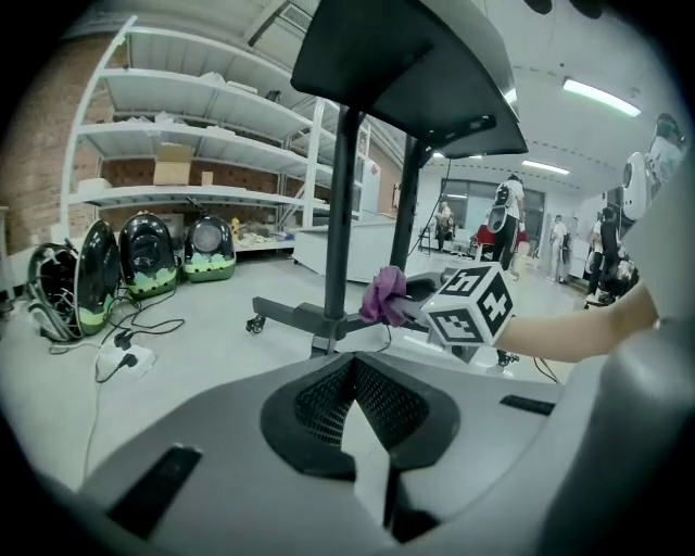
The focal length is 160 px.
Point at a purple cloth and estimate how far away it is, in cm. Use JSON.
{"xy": [387, 287], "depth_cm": 27.4}
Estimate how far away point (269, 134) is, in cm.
148.7
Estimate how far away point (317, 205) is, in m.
1.724
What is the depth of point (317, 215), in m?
2.312
